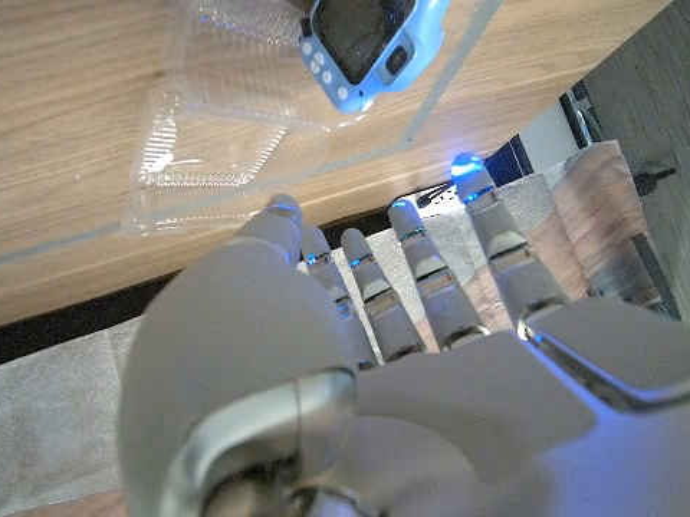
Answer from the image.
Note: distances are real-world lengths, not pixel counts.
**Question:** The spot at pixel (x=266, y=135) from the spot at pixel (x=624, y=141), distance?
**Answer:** ~175.1 centimeters

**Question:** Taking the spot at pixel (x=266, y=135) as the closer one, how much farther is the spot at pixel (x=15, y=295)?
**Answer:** ~12.6 centimeters

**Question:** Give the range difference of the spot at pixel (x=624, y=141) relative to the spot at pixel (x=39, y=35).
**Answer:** ~130.5 centimeters

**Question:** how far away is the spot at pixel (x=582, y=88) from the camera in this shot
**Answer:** ~158.4 centimeters

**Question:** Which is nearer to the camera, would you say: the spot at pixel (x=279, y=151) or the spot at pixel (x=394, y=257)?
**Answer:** the spot at pixel (x=279, y=151)

